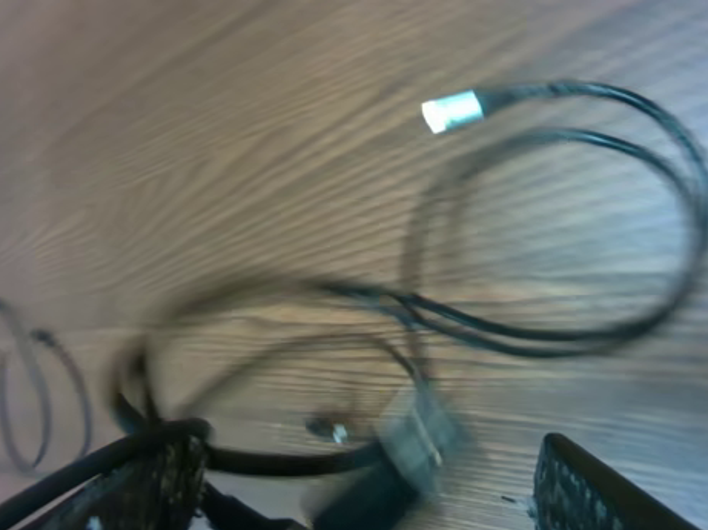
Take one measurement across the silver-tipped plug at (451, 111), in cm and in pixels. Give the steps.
True span ≈ 3.2 cm
Opposite edges: (424, 119), (480, 103)
Span in pixels = √((480 − 424)² + (119 − 103)²) = 58 px
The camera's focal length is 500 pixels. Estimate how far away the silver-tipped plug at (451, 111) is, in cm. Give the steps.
Depth = focal length × true span ÷ span in pixels = 500 × 3.2 ÷ 58 = 27.6 cm
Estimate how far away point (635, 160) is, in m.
0.219
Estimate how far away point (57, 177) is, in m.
0.529
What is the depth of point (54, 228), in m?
0.537
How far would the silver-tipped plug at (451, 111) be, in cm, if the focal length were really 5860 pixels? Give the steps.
Depth = focal length × true span ÷ span in pixels = 5860 × 3.2 ÷ 58 = 323.3 cm
